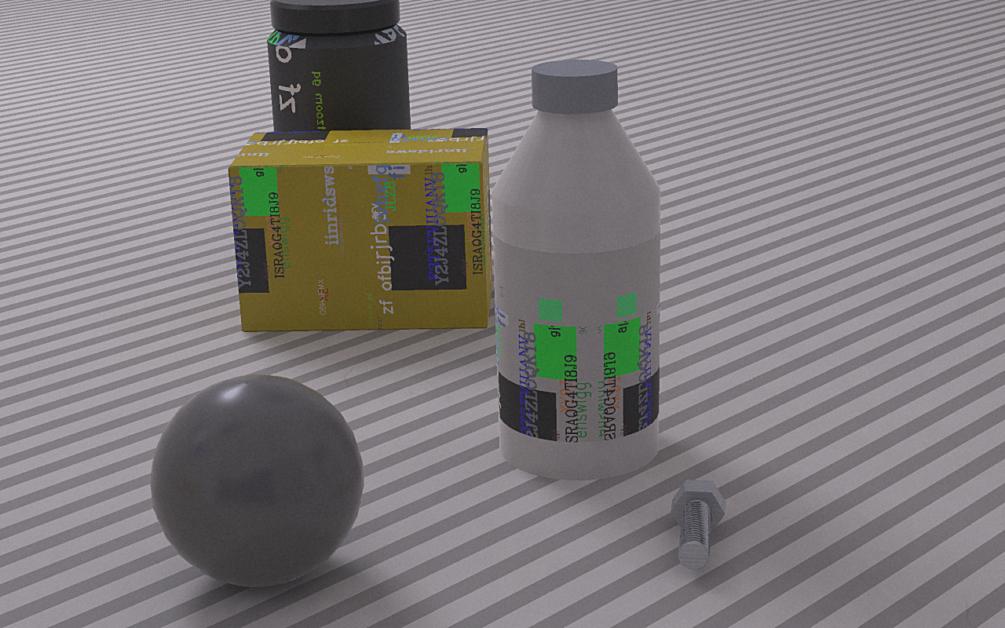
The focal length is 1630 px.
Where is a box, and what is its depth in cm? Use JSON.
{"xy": [363, 230], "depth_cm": 72.2}
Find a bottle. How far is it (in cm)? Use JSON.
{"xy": [577, 285], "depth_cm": 56.0}
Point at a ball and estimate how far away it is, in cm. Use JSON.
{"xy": [257, 480], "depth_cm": 48.2}
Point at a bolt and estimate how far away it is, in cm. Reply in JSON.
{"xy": [696, 520], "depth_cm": 52.6}
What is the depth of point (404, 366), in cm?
69.5
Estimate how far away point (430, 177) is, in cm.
71.3
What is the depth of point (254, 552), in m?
0.49
